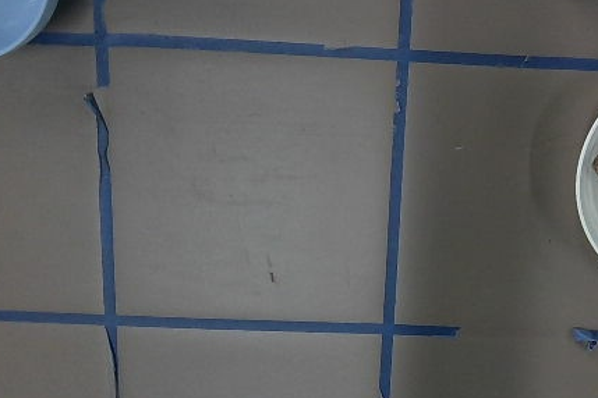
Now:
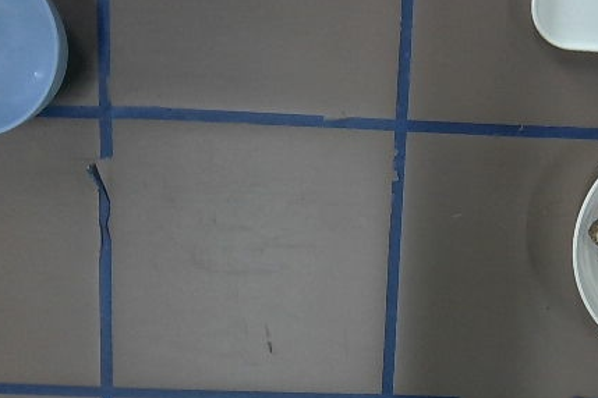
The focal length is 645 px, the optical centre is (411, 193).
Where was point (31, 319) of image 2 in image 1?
[34, 249]
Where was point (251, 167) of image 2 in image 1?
[251, 97]
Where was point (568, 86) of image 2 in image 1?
[574, 15]
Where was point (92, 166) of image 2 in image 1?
[89, 94]
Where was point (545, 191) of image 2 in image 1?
[549, 123]
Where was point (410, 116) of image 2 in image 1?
[413, 45]
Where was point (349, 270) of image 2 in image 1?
[350, 202]
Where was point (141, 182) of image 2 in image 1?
[140, 112]
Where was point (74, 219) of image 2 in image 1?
[73, 148]
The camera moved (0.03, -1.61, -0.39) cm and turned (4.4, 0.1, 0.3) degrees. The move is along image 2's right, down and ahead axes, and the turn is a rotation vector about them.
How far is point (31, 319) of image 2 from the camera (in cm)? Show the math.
Same point in image 1: (34, 249)
Lens distortion: small
Corrected for the turn = (34, 249) rotated by (-4.4, -0.1, -0.3) degrees = (29, 301)
Parallax in y = 301 - 319 = -18 px
Pixels from centre = 301 - 193 = 108 px
Depth = (focal length × move down - pixels from centre × move ahead) / parallax = (645 × (-1.61) - 108 × (-0.39)) / (-18) = (-1038.45 - (-42.12)) / (-18) = -996.33 / (-18) = 55.4 cm
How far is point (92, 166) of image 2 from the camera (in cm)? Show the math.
Same point in image 1: (89, 94)
Lens distortion: small
Corrected for the turn = (89, 94) rotated by (-4.4, -0.1, -0.3) degrees = (90, 146)
Parallax in y = 146 - 166 = -20 px
Pixels from centre = 146 - 193 = -47 px
Depth = (focal length × move down - pixels from centre × move ahead) / parallax = (645 × (-1.61) - (-47) × (-0.39)) / (-20) = (-1038.45 - 18.33) / (-20) = -1056.78 / (-20) = 52.8 cm
